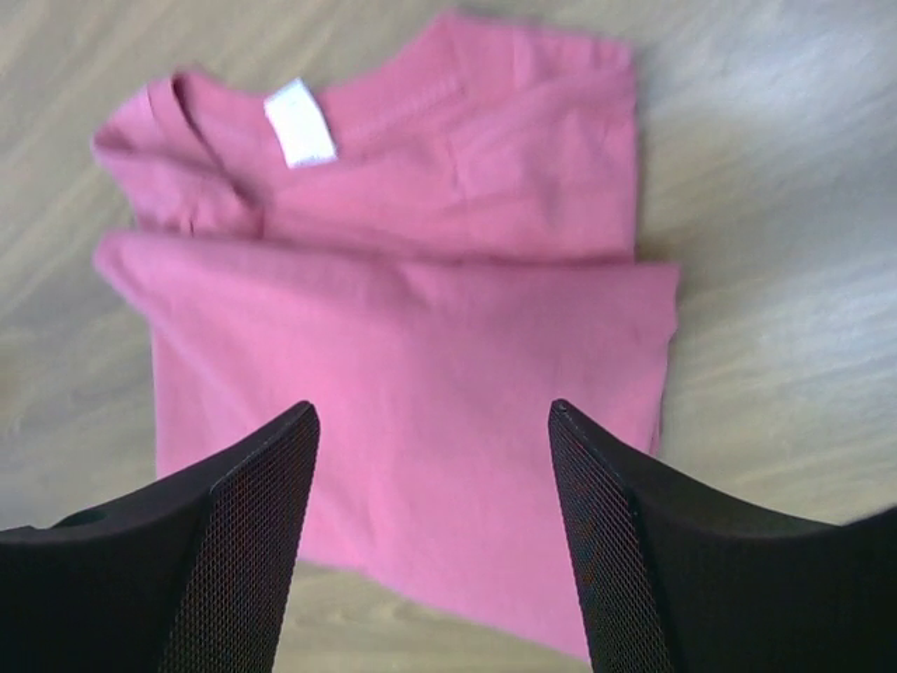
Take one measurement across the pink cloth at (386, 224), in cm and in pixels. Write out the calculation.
Real size: about 27.1 cm
Edge pixels: (327, 564), (419, 38)
Size in pixels = sqrt((419 - 327)^2 + (564 - 38)^2) = 534 px
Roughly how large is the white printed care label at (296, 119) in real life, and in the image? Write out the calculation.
Real size: about 3.6 cm
Edge pixels: (283, 87), (315, 163)
Size in pixels = sqrt((315 - 283)^2 + (163 - 87)^2) = 82 px
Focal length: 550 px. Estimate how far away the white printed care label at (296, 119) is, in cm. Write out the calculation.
Depth = focal length * real size / size in pixels = 550 * 3.6 / 82 = 24.1 cm
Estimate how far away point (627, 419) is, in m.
0.23
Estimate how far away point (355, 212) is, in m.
0.27
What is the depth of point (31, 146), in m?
0.35
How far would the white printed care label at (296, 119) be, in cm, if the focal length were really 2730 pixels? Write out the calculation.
Depth = focal length * real size / size in pixels = 2730 * 3.6 / 82 = 119.9 cm
